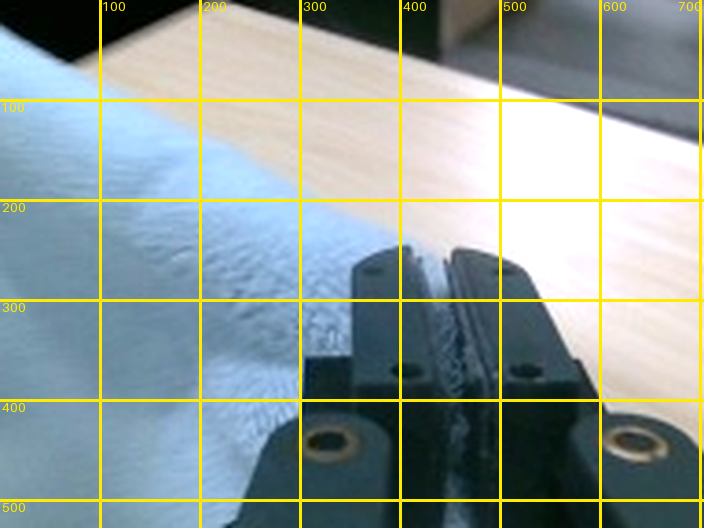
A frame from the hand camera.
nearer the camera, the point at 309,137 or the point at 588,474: The point at 588,474.
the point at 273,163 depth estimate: 473 mm.
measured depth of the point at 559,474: 75 mm.
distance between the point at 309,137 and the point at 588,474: 435 mm.
